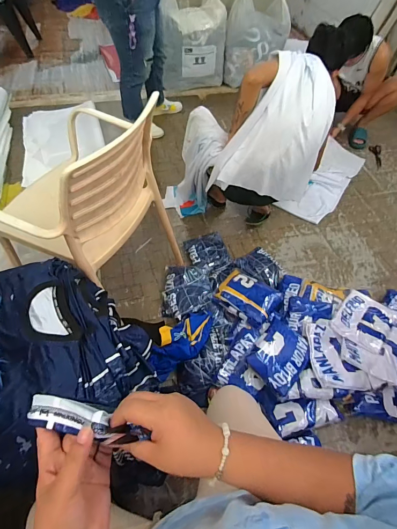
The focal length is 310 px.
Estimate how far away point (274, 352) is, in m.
1.143
